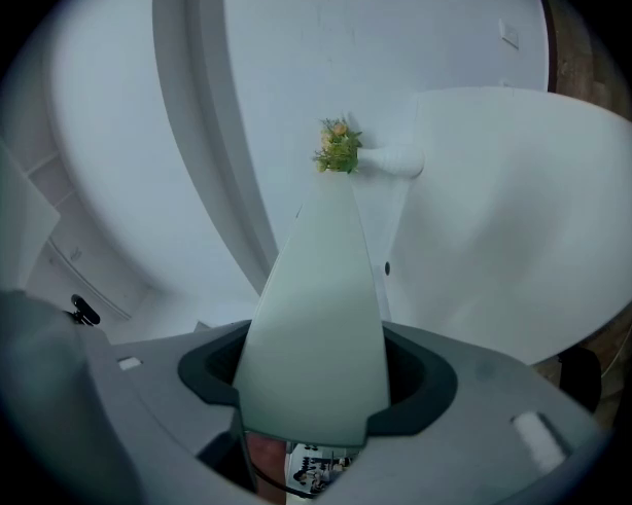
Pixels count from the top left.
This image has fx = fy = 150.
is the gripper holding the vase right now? no, the vase is out beyond the gripper and isn't being held.
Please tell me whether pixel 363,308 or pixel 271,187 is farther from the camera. pixel 271,187
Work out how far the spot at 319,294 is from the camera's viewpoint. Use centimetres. 10.4 cm
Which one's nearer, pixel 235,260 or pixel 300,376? pixel 300,376
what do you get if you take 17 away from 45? 45 minus 17 is 28.
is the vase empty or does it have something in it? filled with flowers
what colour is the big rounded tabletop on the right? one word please white
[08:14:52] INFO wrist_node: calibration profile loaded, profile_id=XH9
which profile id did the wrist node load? the wrist node loaded profile id XH9.
